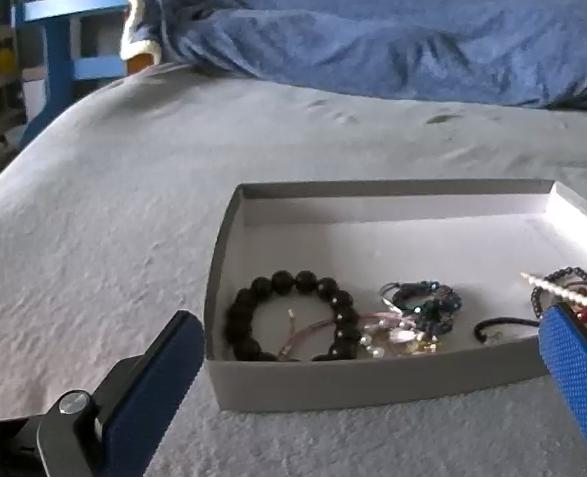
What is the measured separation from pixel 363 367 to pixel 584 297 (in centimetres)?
16.1

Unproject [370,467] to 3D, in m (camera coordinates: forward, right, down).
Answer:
(0.160, 0.029, 0.100)

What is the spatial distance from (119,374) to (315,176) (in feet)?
1.246

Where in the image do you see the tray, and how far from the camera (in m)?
[373,386], 0.178 m

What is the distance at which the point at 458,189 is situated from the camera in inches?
13.28

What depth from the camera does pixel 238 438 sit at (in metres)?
0.176

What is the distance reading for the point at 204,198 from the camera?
0.397 m

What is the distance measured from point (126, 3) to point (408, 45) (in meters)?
0.989

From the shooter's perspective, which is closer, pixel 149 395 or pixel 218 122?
pixel 149 395

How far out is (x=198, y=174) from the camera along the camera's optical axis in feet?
1.472

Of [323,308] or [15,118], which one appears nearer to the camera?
[323,308]

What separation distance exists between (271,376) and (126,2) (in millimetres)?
1472

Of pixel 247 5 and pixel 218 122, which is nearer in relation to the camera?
pixel 218 122

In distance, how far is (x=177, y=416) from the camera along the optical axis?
0.186 m

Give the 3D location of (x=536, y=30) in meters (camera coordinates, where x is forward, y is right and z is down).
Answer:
(0.855, 0.615, -0.537)

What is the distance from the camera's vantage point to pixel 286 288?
10.33 inches

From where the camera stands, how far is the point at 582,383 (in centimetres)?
7.5

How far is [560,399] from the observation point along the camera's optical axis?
174mm
